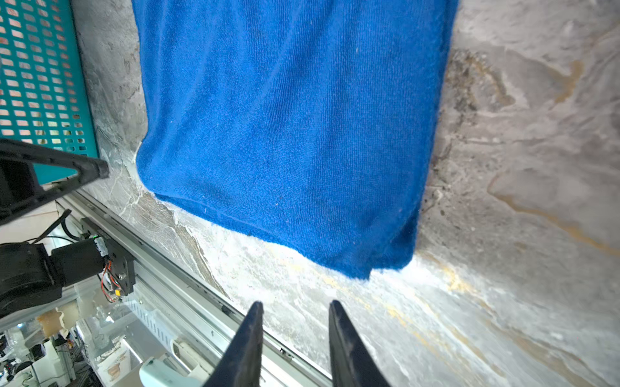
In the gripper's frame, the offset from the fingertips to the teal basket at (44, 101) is 32.4 cm to the left, 5.8 cm up and 24.1 cm forward.
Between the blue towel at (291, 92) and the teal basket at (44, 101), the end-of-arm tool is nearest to the blue towel.
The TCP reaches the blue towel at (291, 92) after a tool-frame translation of 0.1 cm to the left, 7.7 cm up and 8.8 cm forward.
